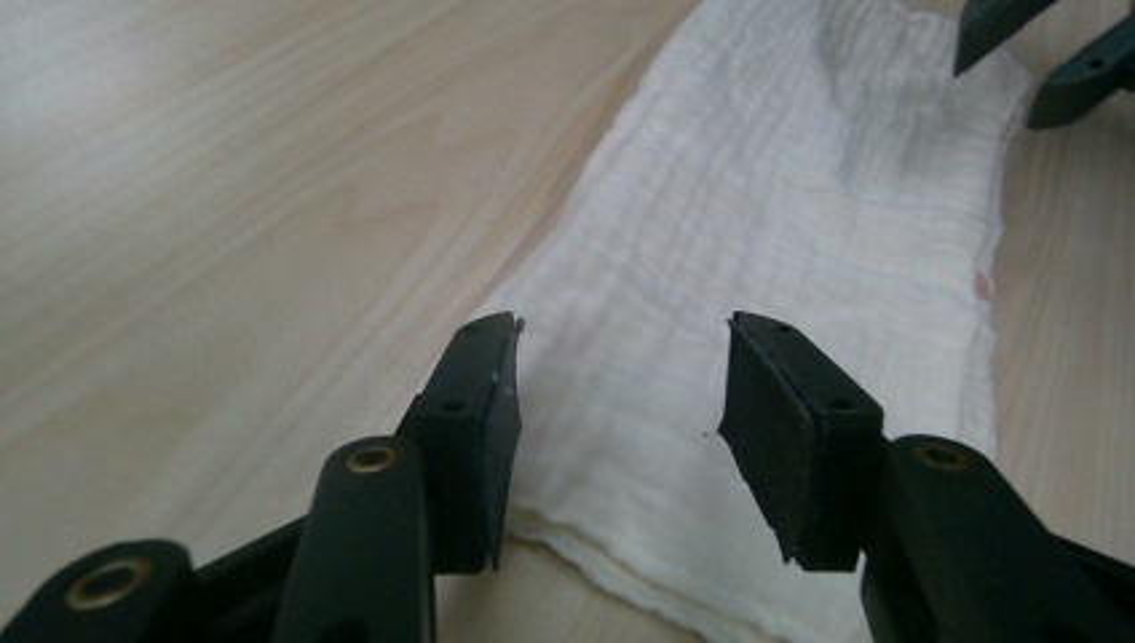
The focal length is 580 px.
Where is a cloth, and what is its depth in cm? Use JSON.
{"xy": [785, 196], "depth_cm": 20.0}
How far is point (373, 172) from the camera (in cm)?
17.1
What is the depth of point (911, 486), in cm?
6.3
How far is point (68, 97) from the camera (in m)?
0.162
